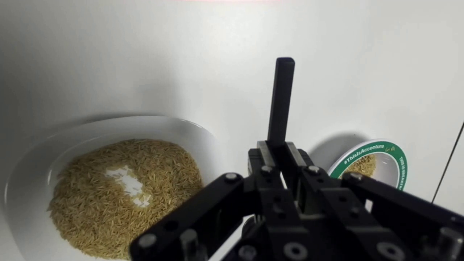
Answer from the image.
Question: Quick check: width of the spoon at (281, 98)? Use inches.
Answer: around 0.4 inches

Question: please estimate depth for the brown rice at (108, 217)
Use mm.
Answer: around 289 millimetres

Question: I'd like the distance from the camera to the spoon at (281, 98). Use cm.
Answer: around 15.9 centimetres

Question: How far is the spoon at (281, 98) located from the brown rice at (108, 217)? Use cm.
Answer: around 24.0 centimetres

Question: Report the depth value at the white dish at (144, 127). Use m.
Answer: around 0.276 metres

